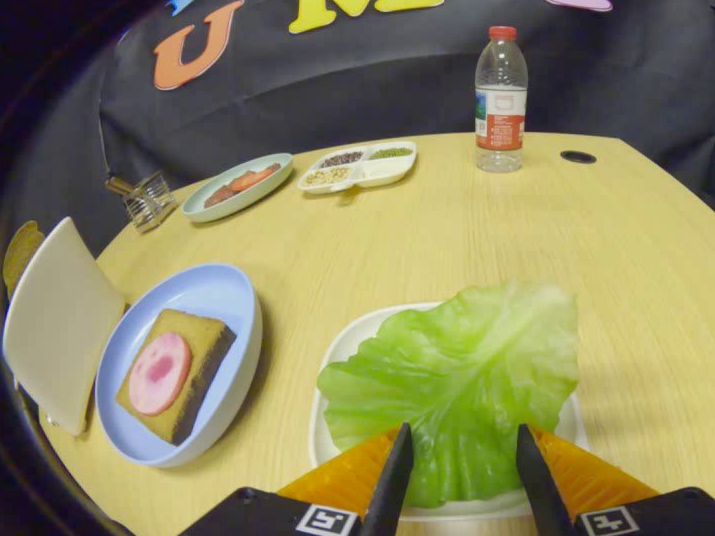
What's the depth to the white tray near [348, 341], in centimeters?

20.9 cm, roughly.

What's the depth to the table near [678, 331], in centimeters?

13.3 cm, roughly.

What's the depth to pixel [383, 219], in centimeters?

34.7 cm, roughly.

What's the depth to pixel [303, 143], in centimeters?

73.1 cm, roughly.

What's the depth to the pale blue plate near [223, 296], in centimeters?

28.9 cm, roughly.

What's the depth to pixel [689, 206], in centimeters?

23.0 cm, roughly.

